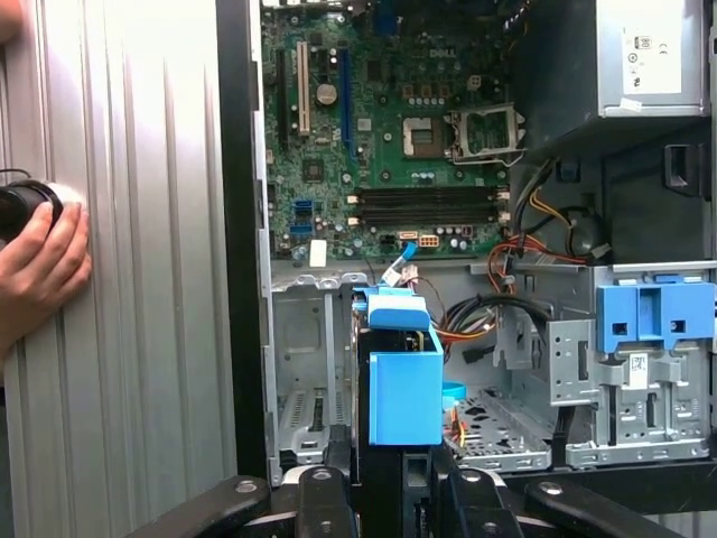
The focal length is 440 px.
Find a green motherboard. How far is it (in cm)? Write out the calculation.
Pixel: (394, 131)
Opposite edges: (390, 29), (395, 253)
Size in pixels = sqrt((395 - 390)**2 + (253 - 29)**2) = 224 px
Real size ~ 22.0 cm
Depth = focal length * real size / size in pixels = 440 * 22.0 / 224 = 43.2 cm
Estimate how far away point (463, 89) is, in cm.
43.8
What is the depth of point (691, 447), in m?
0.312
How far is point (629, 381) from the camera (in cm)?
31.2
